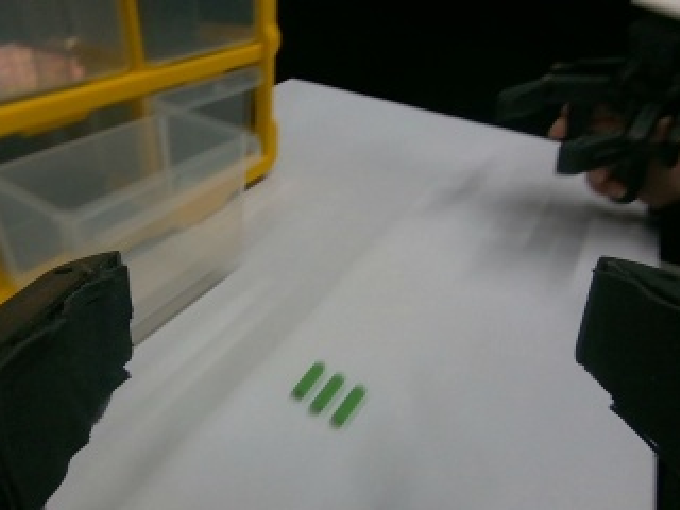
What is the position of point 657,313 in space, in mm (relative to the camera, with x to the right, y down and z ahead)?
(51, 9, 77)

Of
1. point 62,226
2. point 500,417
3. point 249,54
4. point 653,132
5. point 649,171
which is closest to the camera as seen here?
point 62,226

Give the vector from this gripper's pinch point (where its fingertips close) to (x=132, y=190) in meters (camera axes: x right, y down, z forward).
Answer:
(-0.093, -0.036, 0.083)

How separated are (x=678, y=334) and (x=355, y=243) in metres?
0.294

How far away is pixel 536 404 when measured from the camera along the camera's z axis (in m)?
0.258

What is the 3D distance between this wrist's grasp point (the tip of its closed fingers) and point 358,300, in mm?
198

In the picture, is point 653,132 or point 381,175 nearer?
point 653,132

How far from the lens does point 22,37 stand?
218 millimetres

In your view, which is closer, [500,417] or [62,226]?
[62,226]

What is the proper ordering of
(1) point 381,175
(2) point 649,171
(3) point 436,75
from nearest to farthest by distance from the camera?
(2) point 649,171
(1) point 381,175
(3) point 436,75

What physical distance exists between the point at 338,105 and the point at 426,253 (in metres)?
0.337

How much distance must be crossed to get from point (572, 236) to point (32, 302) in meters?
0.414

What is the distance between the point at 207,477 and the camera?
0.203 meters

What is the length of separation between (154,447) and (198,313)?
0.300ft

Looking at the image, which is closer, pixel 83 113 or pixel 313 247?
pixel 83 113

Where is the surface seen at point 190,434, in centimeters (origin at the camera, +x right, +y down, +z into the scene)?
(-7.2, 8.7, 21.8)

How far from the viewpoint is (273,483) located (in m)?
0.204

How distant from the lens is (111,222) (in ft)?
0.620

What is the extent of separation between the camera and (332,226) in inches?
15.01

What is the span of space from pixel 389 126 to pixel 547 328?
13.52 inches

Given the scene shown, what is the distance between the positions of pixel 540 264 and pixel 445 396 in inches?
6.42

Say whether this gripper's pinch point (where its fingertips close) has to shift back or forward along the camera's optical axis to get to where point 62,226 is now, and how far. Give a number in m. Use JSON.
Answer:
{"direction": "forward", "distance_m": 0.063}

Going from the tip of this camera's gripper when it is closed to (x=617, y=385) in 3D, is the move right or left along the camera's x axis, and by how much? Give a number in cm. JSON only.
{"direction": "right", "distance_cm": 4.7}

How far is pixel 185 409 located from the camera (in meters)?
0.229

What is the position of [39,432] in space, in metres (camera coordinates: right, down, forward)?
(-0.042, 0.025, 0.061)

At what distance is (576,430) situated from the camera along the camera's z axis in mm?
248

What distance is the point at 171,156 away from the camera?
296 millimetres
